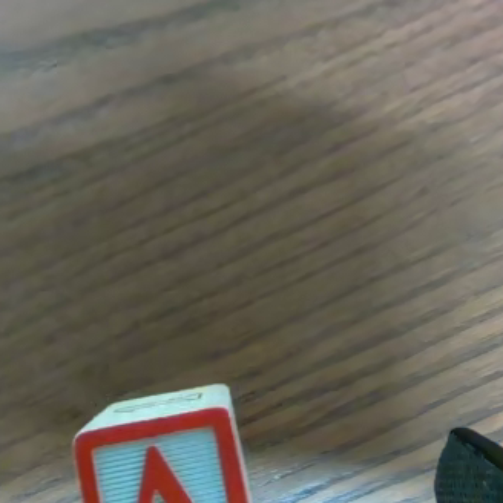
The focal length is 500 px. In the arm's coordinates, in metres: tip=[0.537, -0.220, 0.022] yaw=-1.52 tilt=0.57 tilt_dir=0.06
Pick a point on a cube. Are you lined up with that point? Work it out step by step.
Cube: at (166, 479)
Spot straight below the gripper: (203, 452)
Error right in the image: about -0.006 m
Error up in the image: about -0.005 m
Image right, in the arm's axes = (cos(yaw), sin(yaw)) = (cos(-1.52), sin(-1.52)) = (0.051, -0.999)
Image up, in the arm's axes = (-sin(yaw), cos(yaw)) = (0.999, 0.051)
Move = error right * image right + error up * image up = -0.006 * (0.051, -0.999) + (-0.005) * (0.999, 0.051) = (-0.005, 0.006) m
Target = tip + move = (0.537, -0.220) + (-0.005, 0.006) = (0.532, -0.214) m
Distance to move = sqrt((-0.005)^2 + 0.006^2) = 0.008 m
Lined up (within 0.02 m)? 0.008 < 0.02, so yes
